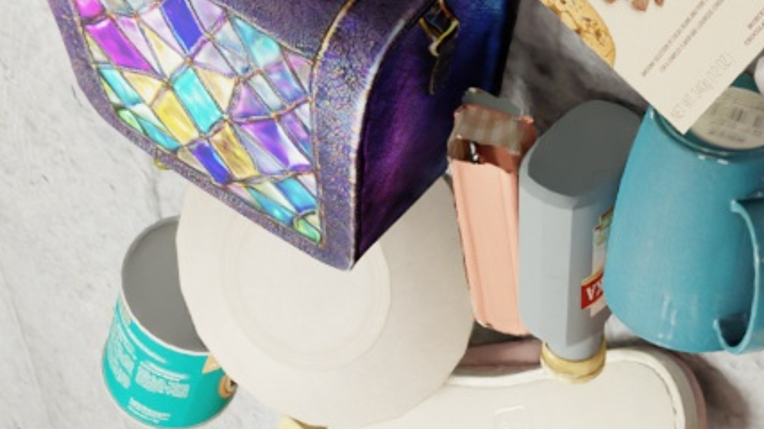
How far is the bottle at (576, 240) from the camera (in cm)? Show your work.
Edges: (592, 99), (551, 371)
True size ~ 13.7 cm
Size in pixels = sqrt((592 - 551)**2 + (371 - 99)**2) = 275 px
Focal length ~ 1640 px
Distance from the camera = focal length * true size / size in pixels = 1640 * 13.7 / 275 = 81.7 cm
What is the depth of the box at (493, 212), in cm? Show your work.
Edges: (493, 94), (484, 327)
True size ~ 11.8 cm
Size in pixels = sqrt((493 - 484)**2 + (327 - 94)**2) = 233 px
Distance from the camera = focal length * true size / size in pixels = 1640 * 11.8 / 233 = 83.1 cm
